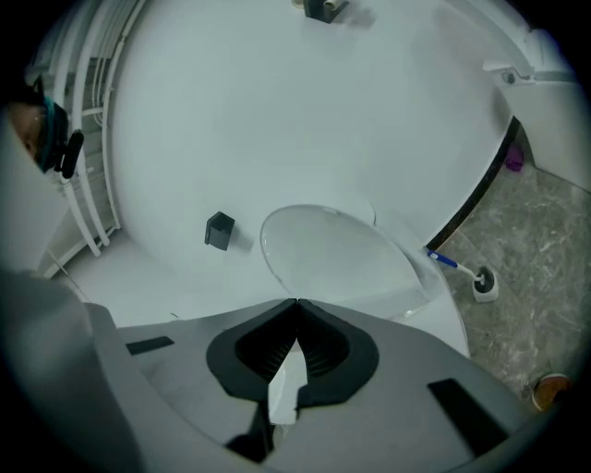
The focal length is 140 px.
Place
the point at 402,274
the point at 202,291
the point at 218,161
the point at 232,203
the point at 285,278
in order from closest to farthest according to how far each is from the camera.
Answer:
1. the point at 402,274
2. the point at 285,278
3. the point at 218,161
4. the point at 232,203
5. the point at 202,291

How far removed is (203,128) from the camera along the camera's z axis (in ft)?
1.571

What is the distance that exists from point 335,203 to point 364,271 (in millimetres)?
335

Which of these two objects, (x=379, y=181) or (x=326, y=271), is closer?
(x=326, y=271)

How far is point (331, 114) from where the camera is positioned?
0.402 meters

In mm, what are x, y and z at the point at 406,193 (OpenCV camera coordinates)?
(464, -159, 490)

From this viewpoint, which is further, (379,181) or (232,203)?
(232,203)

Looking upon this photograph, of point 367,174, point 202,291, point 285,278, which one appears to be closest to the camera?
point 285,278

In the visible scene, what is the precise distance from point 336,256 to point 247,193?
49.7 cm

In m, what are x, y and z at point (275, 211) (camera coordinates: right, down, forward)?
(-0.053, -0.052, 0.352)

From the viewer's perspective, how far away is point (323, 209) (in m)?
0.299

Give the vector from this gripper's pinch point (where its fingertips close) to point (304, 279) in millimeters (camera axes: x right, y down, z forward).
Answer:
(31, 94, 307)

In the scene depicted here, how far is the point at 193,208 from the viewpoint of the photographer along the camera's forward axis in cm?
72.1

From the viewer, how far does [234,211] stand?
2.236ft

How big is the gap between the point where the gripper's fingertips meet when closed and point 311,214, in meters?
0.232

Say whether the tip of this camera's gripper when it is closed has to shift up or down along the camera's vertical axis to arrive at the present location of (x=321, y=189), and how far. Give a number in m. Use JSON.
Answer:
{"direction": "up", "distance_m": 0.224}

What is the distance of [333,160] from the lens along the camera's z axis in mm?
488

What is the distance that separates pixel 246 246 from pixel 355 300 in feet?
2.114

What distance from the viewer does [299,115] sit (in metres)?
0.422

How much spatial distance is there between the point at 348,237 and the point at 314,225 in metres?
0.083

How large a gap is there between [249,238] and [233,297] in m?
0.783

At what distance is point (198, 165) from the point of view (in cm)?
57.7

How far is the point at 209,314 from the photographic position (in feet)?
3.923

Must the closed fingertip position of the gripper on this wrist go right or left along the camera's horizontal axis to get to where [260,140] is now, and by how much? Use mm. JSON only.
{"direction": "left", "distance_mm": 133}

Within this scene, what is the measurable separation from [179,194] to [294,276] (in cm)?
82.8

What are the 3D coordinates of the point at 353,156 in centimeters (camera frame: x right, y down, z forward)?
(21.3, -28.1, 46.8)

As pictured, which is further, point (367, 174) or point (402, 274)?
point (367, 174)
